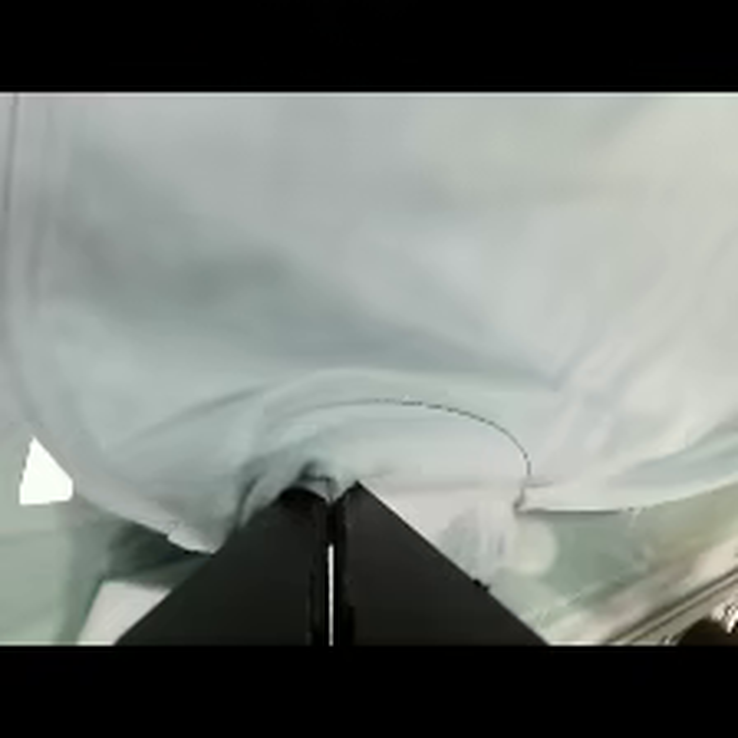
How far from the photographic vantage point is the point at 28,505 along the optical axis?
0.19 metres
